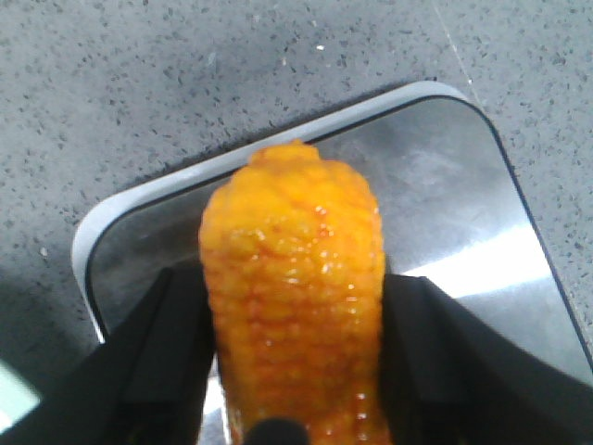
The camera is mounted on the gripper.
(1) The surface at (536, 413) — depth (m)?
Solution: Around 0.064 m.
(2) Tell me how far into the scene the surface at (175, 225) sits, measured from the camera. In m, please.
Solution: Around 0.132 m.
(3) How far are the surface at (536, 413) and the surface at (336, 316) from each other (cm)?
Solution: Around 4.0 cm.
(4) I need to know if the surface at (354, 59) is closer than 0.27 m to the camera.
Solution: Yes.
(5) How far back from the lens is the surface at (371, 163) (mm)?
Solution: Around 142 mm.
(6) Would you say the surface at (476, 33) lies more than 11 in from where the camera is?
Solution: No.
